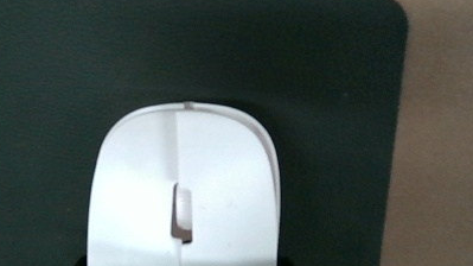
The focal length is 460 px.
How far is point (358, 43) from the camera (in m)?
0.149
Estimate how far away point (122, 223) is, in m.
0.130
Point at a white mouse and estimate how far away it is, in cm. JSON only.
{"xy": [181, 244], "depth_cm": 13.0}
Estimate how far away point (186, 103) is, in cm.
13.9
